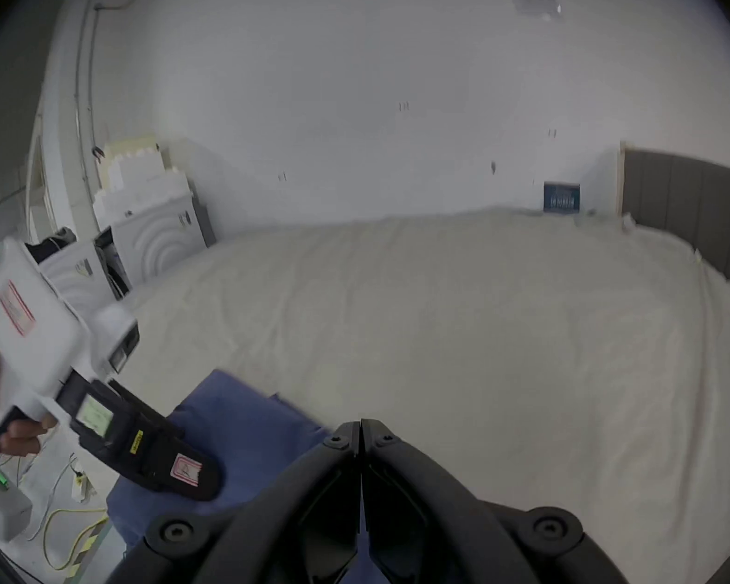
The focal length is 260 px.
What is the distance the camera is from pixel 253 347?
0.382m

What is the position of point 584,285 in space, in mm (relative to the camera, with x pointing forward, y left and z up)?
(365, -391, 19)

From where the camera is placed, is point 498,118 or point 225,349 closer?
point 225,349

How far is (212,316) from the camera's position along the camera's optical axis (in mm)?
501

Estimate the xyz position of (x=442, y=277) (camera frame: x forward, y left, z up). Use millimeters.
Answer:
(481, -145, 29)

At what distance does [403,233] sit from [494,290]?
0.425 m

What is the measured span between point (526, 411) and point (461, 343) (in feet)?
0.405

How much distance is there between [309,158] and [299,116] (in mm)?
219

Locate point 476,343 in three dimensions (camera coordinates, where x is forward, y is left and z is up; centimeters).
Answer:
(31.1, -14.1, -6.5)

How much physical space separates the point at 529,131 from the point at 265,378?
1.204 metres

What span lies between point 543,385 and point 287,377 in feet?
1.006

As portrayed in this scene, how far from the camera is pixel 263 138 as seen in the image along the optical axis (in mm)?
1136

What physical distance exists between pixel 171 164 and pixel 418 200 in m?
1.648

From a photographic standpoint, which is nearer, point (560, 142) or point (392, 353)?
point (392, 353)

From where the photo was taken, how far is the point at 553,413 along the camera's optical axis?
7.88 inches

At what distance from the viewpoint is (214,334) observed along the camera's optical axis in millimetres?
434

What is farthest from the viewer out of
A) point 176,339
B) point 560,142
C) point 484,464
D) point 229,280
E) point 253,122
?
point 253,122

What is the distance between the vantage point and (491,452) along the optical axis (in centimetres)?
18.8

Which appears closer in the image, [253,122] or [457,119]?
[457,119]

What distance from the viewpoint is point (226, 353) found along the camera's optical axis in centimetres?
37.9

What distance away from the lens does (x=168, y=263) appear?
1148mm

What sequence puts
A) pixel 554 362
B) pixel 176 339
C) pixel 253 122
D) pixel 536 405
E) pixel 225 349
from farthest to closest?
1. pixel 253 122
2. pixel 176 339
3. pixel 225 349
4. pixel 554 362
5. pixel 536 405

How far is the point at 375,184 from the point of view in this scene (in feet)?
3.648
